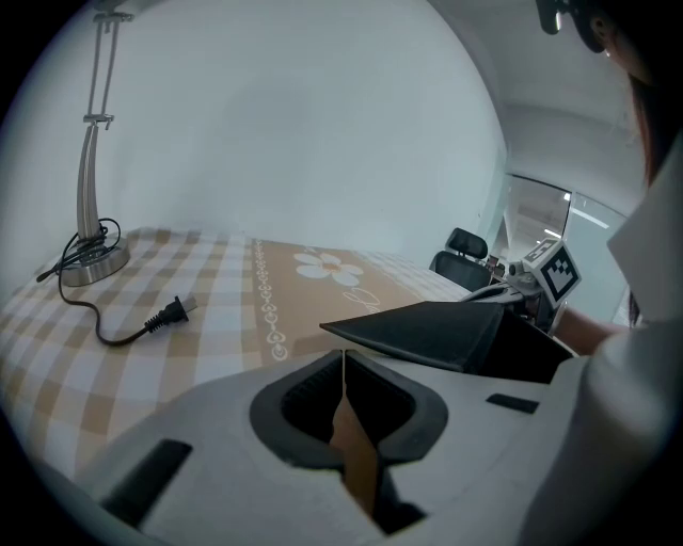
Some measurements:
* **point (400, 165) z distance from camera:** 552 mm
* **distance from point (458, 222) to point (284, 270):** 1265 mm
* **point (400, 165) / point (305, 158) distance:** 390 mm
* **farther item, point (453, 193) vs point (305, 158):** Point (453, 193)
